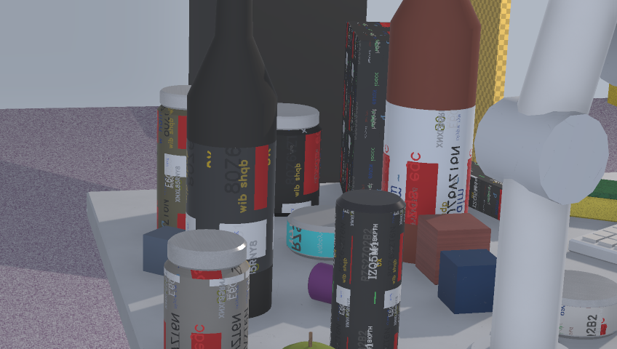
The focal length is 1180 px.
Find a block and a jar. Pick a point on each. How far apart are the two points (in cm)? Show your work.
Block: pixel (447, 238), depth ~ 109.3 cm
Jar: pixel (206, 291), depth ~ 86.9 cm
Difference in the image plane ~ 20.6 cm
Depth difference = 109.3 - 86.9 = 22.4 cm
Total distance = sqrt(difference in the image plane**2 + depth difference**2) = sqrt(20.6**2 + 22.4**2) = 30.4 cm
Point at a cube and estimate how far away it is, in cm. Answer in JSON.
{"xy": [467, 280], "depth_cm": 102.6}
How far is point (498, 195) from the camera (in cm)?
131.6
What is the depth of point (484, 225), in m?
1.110
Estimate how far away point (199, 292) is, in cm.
86.9
